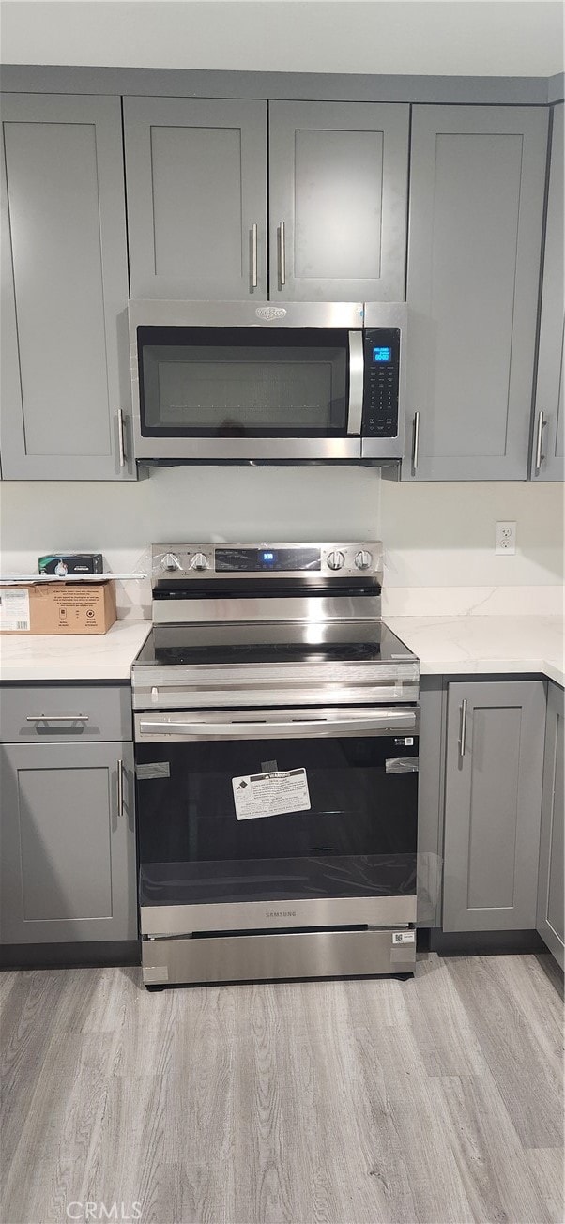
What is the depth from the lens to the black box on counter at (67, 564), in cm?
244.7
